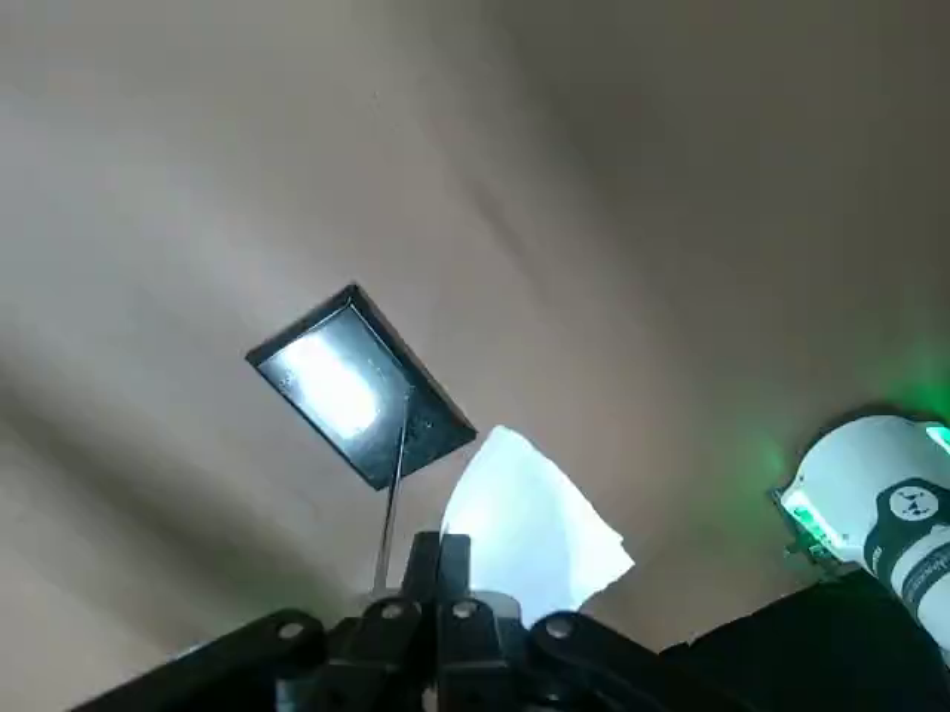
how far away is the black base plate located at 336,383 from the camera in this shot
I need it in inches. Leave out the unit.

22.2

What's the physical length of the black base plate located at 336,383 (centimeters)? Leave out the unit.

20.3

